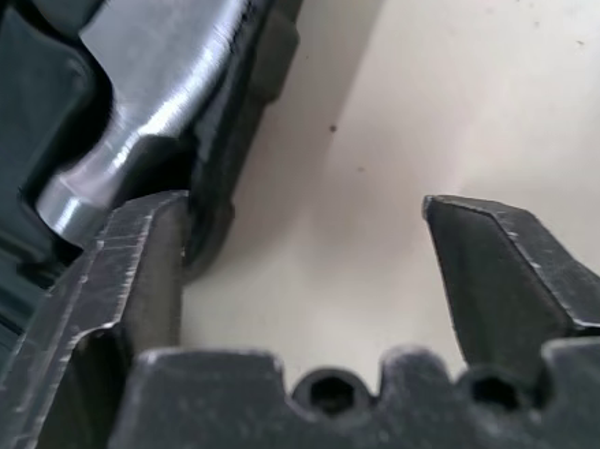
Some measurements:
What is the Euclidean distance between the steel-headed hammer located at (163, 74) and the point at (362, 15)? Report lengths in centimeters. 4.8
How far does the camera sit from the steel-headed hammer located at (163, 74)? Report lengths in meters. 0.113
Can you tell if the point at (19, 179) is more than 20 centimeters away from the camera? no
